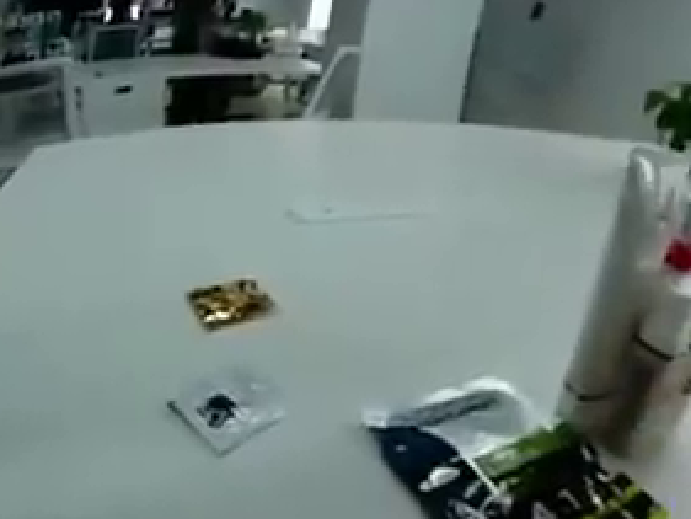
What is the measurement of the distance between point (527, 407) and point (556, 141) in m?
1.10

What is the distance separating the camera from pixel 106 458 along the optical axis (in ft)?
0.90

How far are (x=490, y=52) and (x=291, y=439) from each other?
377.9cm

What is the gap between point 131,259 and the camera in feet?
1.65

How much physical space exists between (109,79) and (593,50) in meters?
2.67

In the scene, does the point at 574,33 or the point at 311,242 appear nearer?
the point at 311,242

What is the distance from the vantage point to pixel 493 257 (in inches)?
21.46

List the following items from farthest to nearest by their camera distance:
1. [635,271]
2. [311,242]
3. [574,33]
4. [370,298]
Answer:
[574,33] > [311,242] > [370,298] > [635,271]

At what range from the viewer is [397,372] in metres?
0.36

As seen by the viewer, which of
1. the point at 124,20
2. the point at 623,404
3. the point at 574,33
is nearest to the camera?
the point at 623,404

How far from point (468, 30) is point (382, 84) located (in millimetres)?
635

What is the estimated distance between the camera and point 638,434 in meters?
0.27

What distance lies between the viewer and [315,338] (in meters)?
0.40

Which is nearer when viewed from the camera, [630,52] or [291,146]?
[291,146]

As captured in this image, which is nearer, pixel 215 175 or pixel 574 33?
pixel 215 175

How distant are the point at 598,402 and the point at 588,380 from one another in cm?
1.6

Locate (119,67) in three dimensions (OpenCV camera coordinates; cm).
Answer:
(-123.8, -98.7, 241.2)

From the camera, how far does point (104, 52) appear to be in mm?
3564

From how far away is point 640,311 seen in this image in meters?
0.25

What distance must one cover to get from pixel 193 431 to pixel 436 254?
326 mm

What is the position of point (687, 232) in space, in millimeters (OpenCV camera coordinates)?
(199, -21, 260)

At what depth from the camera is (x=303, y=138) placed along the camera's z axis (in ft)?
3.20

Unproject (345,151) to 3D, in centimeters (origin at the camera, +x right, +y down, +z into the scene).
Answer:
(-0.6, -18.9, 91.3)
